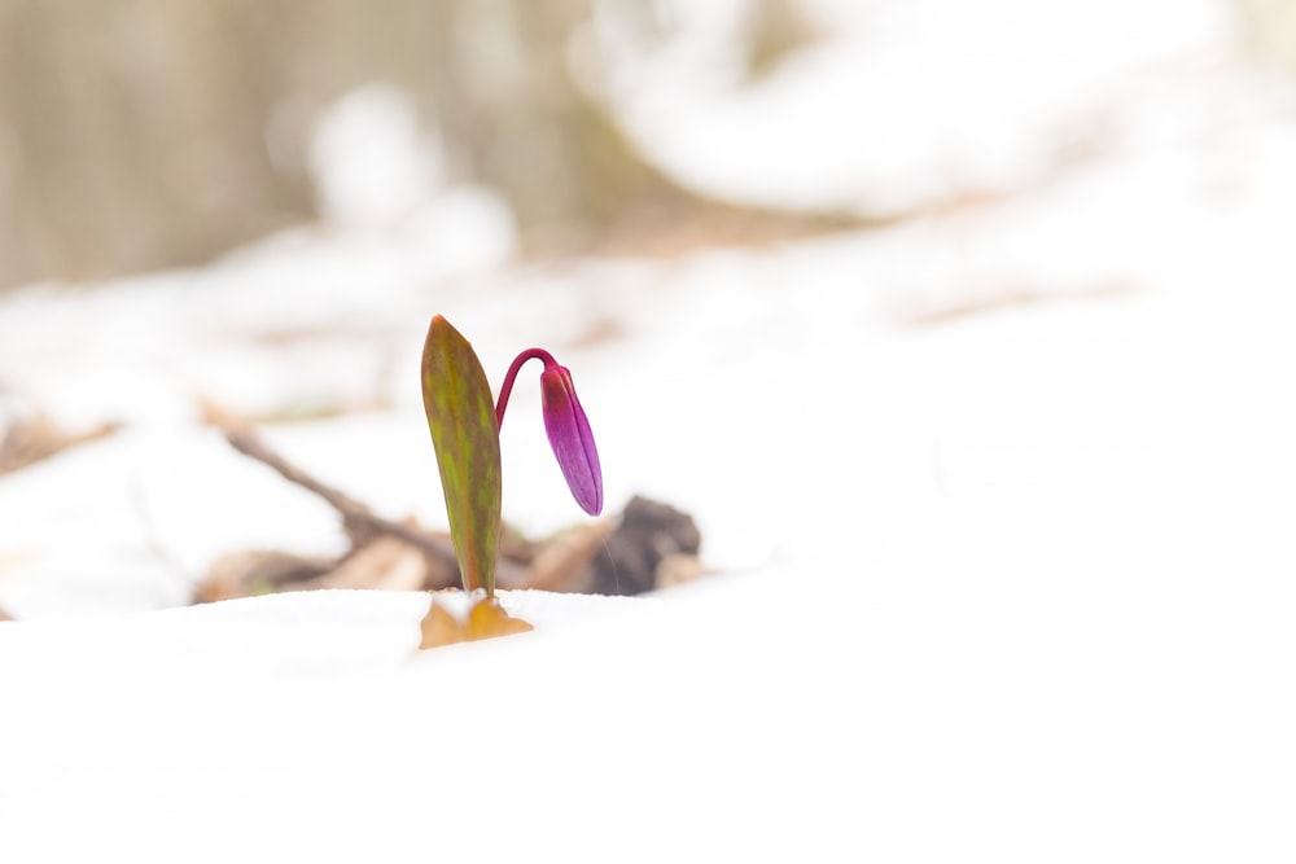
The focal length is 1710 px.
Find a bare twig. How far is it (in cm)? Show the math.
Location: (341, 501)
Edge pixels: (217, 424), (458, 569)
Apparent size = sqrt((458 - 217)^2 + (569 - 424)^2) = 281 px
Physical size ≈ 8.4 cm
Depth = focal length * physical size / apparent size = 1710 * 8.4 / 281 = 51.1 cm
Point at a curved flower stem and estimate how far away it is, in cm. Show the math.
Location: (513, 375)
Edge pixels: (495, 424), (541, 349)
Apparent size = sqrt((541 - 495)^2 + (424 - 349)^2) = 88 px
Physical size ≈ 2.2 cm
Depth = focal length * physical size / apparent size = 1710 * 2.2 / 88 = 42.8 cm
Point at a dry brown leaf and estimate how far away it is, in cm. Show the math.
Location: (469, 627)
Edge pixels: (423, 628), (526, 622)
Apparent size = sqrt((526 - 423)^2 + (628 - 622)^2) = 103 px
Physical size ≈ 2.5 cm
Depth = focal length * physical size / apparent size = 1710 * 2.5 / 103 = 41.5 cm
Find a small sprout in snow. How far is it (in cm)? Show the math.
Location: (480, 450)
Edge pixels: (449, 323), (503, 634)
Apparent size = sqrt((503 - 449)^2 + (634 - 323)^2) = 316 px
Physical size ≈ 7.9 cm
Depth = focal length * physical size / apparent size = 1710 * 7.9 / 316 = 42.8 cm
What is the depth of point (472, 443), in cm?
42.6
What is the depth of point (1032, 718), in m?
0.346
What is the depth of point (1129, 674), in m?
0.357
